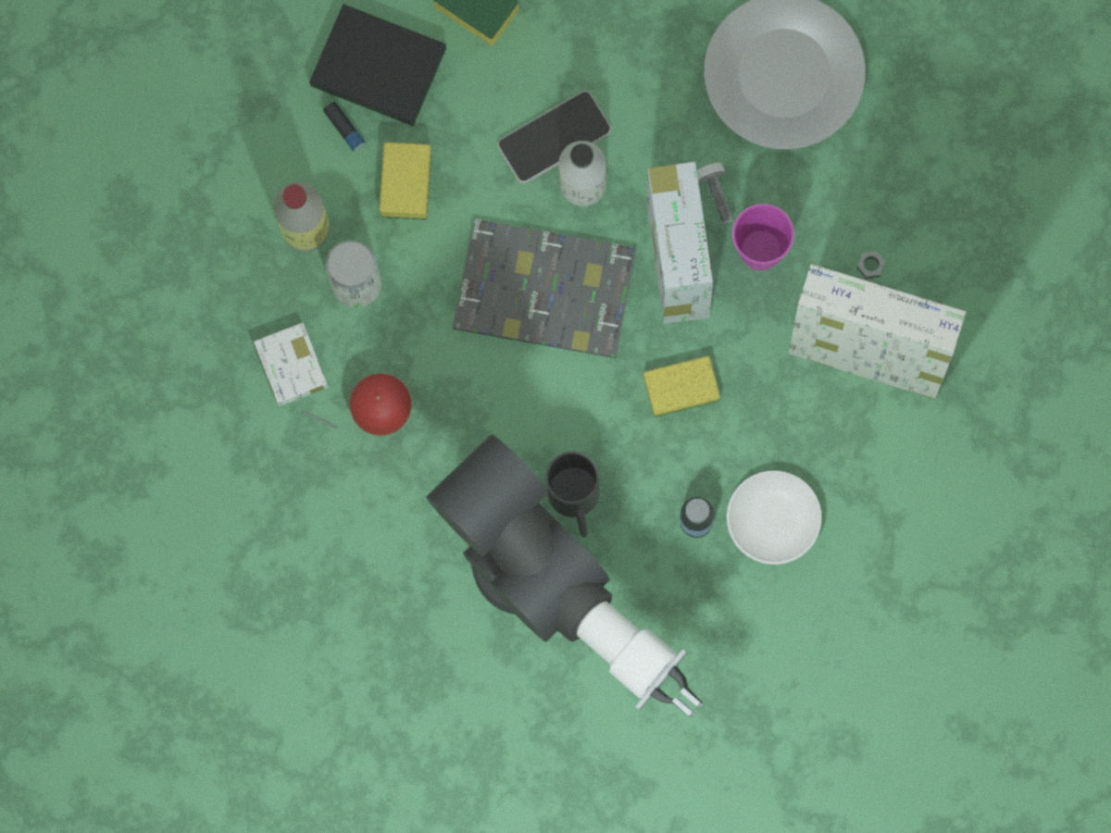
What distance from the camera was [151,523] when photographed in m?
5.279

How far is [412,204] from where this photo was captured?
531.3 cm

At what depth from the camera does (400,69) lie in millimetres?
5359

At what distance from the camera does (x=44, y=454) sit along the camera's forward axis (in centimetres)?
529.8

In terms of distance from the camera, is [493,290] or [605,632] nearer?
[605,632]

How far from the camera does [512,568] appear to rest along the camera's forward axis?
494.3 cm

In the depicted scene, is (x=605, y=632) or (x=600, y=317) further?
(x=600, y=317)

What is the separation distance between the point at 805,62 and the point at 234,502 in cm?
95.8

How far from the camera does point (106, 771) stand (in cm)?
522.0

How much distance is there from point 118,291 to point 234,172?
0.222 meters

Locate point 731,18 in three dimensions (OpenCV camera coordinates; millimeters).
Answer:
(235, -532, 5375)

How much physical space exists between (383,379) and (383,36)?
0.476 m

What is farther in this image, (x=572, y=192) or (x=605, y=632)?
(x=572, y=192)

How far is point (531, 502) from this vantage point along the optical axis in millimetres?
4919

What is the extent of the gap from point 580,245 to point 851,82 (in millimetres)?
423

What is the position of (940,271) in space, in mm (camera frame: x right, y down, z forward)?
(508, -191, 5321)

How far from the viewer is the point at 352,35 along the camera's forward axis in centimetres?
536.9
